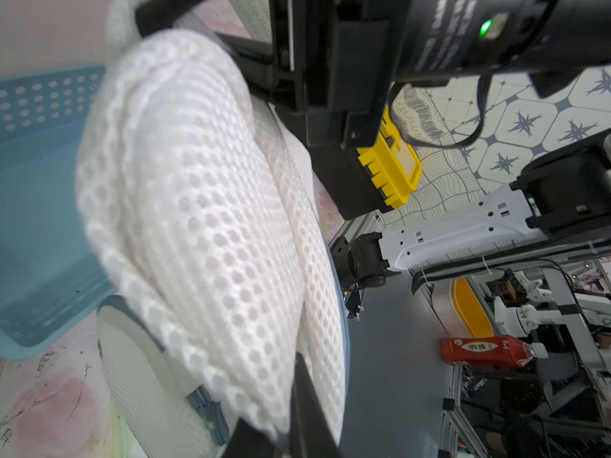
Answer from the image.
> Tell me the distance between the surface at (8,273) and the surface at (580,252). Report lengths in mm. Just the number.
879
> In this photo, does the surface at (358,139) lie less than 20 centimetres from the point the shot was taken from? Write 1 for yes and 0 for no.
1
